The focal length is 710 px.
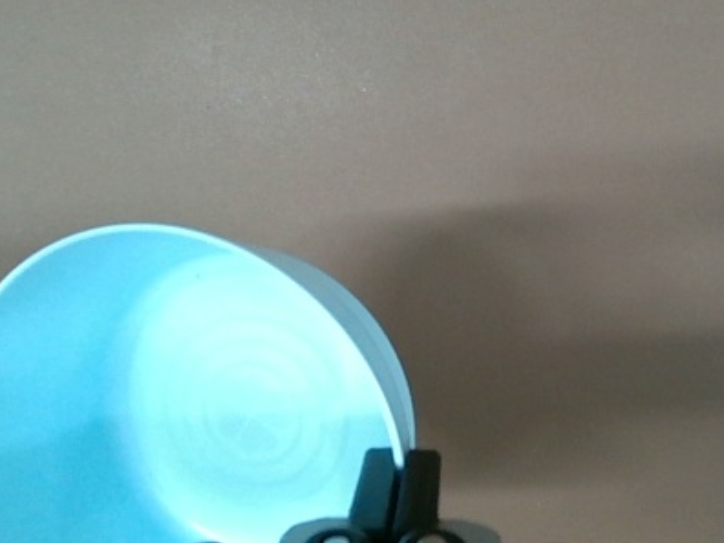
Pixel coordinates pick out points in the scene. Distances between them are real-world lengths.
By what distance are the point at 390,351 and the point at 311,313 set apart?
3.0 centimetres

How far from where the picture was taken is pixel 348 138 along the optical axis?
294mm

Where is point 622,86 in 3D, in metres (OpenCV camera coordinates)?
(0.101, -0.071, 0.260)

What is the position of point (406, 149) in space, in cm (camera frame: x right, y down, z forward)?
(1.9, -5.0, 28.8)

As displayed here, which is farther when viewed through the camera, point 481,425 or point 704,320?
point 481,425

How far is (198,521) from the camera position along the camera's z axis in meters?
0.207

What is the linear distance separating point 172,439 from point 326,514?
0.048m

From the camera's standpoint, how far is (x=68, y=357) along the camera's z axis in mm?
195

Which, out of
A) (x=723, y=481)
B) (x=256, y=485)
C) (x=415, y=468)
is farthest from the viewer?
(x=723, y=481)

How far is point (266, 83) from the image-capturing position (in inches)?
11.73

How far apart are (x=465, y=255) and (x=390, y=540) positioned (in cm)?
17.5

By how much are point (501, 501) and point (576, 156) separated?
0.502 feet

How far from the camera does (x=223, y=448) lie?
0.206 meters

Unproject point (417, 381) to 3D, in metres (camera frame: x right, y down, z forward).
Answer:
(0.025, 0.047, 0.308)

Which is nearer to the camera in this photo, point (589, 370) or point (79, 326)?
point (79, 326)

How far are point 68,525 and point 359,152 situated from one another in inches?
6.65

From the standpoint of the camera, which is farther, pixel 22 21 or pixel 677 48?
pixel 22 21

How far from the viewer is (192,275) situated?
0.648 ft

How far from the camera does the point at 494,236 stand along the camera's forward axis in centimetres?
28.6

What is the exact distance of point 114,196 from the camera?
32.7 cm

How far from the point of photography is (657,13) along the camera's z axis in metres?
0.251

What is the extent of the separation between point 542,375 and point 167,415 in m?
0.155

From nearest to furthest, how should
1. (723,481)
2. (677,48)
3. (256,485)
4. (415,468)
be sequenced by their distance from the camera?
(415,468)
(256,485)
(677,48)
(723,481)
